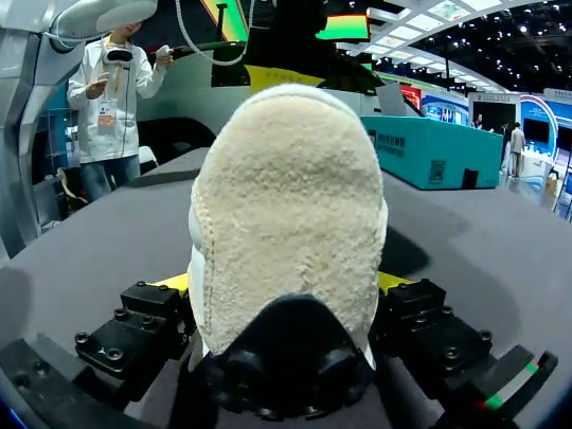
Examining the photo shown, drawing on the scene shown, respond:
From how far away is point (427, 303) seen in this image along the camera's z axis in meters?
0.068

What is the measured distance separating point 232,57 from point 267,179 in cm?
277.3

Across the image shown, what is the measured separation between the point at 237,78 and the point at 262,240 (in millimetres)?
2693

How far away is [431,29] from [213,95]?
6175 millimetres

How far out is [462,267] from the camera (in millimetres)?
163

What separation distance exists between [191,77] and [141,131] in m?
0.914

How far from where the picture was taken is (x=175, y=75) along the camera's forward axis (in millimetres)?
2094

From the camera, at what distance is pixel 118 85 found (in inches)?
28.33

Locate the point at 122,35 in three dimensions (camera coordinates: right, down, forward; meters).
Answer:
(-0.803, -0.842, 0.595)

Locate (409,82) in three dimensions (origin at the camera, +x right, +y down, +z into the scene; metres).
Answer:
(3.786, -3.866, 5.141)

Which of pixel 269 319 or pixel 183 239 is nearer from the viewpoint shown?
pixel 269 319

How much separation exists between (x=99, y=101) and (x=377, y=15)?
6692mm

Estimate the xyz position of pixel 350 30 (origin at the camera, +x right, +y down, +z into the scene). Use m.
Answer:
(1.835, -5.001, 4.445)

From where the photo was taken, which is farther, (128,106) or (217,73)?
(217,73)

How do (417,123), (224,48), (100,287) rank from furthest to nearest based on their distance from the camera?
(224,48)
(417,123)
(100,287)

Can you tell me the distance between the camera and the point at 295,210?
0.061 m

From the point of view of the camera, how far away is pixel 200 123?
232.5cm

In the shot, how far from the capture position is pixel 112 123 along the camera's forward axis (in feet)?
2.538

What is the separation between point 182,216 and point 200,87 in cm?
256.1

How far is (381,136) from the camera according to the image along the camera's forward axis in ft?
1.722

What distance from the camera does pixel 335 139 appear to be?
0.060 meters

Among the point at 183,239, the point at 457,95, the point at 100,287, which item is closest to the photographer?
the point at 100,287

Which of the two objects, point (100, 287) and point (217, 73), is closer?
point (100, 287)
